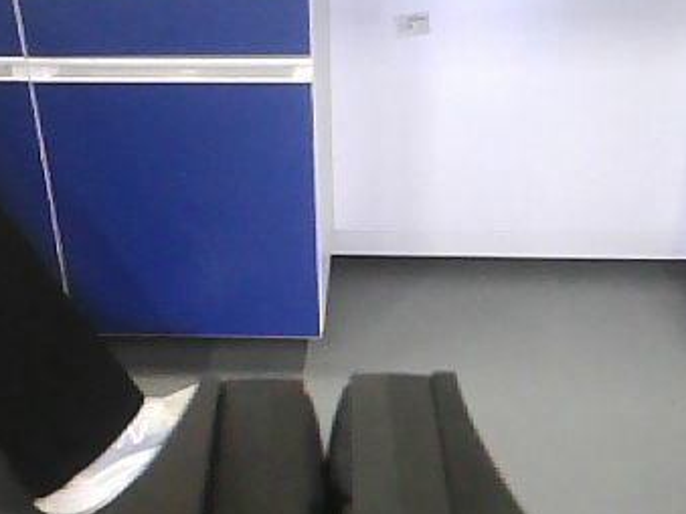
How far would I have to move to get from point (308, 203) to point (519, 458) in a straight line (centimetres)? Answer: The distance is about 46.1 cm.
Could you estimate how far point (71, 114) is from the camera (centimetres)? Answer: I'd say 135.4 cm.
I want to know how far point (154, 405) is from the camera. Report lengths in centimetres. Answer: The depth is 138.6 cm.
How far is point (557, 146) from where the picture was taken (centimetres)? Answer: Roughly 171.4 cm from the viewpoint.
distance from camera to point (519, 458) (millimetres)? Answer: Somewhere near 1416 mm.
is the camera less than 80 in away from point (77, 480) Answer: yes
